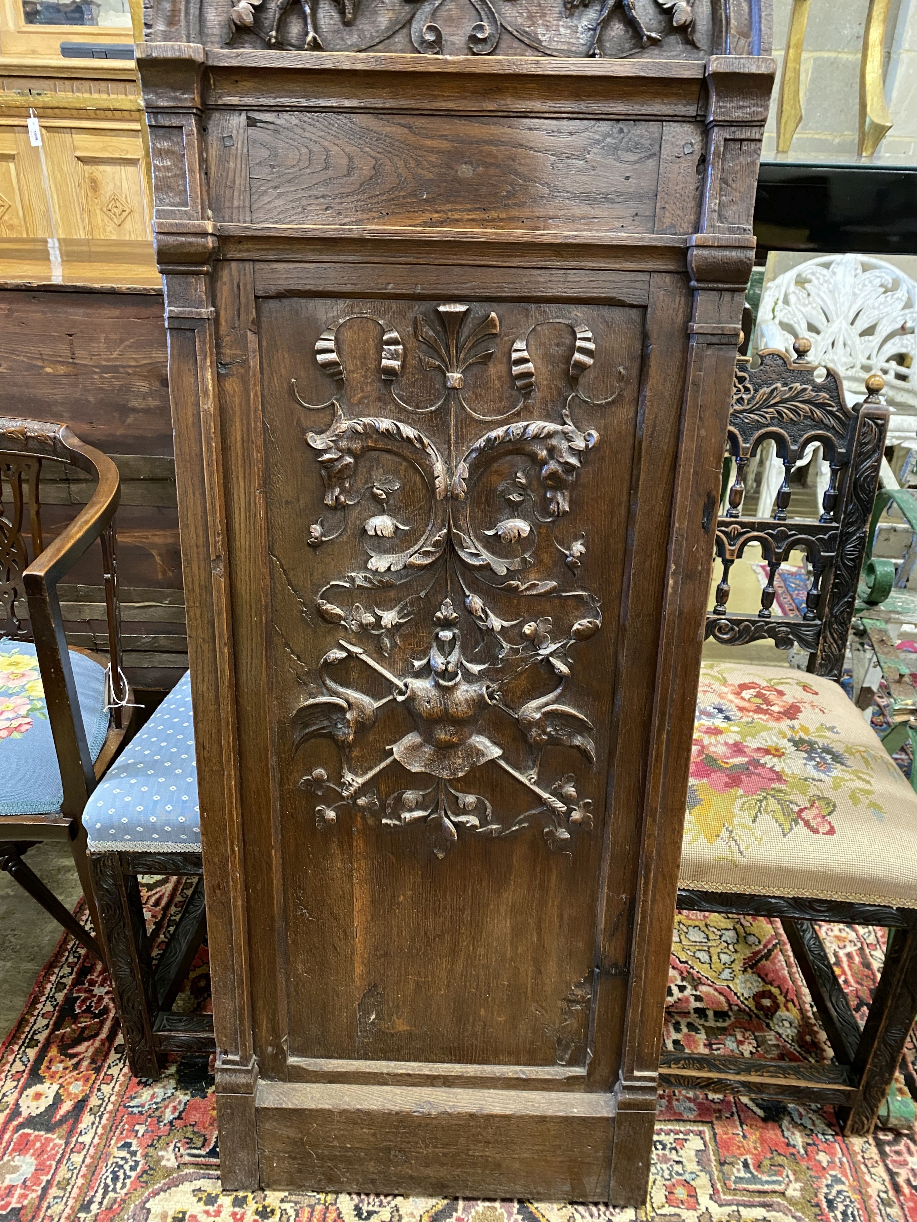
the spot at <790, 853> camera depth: 1.51 m
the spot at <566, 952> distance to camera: 1.44 m
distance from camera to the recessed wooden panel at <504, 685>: 1.34 m
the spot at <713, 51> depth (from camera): 1.13 m
